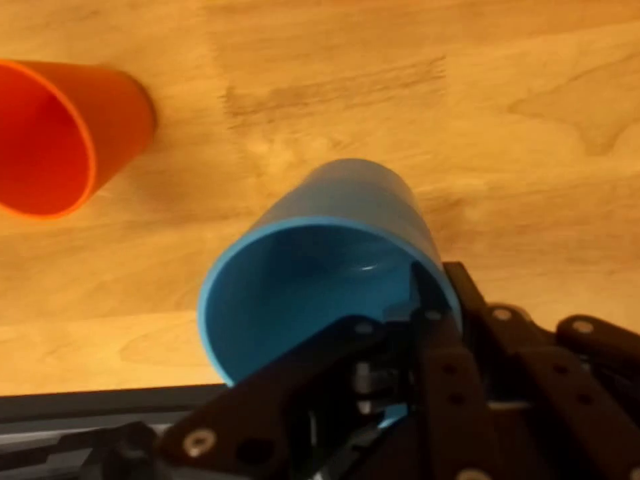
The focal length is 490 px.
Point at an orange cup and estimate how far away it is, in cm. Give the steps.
Location: (113, 111)
Endpoints: (41, 217), (50, 62)
Span in the image = sqrt((50 - 41)^2 + (217 - 62)^2) = 155 px
Real span: about 8.0 cm
Depth = focal length * real span / span in the image = 490 * 8.0 / 155 = 25.3 cm
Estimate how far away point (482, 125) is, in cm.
29.1
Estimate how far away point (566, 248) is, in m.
0.318
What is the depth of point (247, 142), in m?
0.311
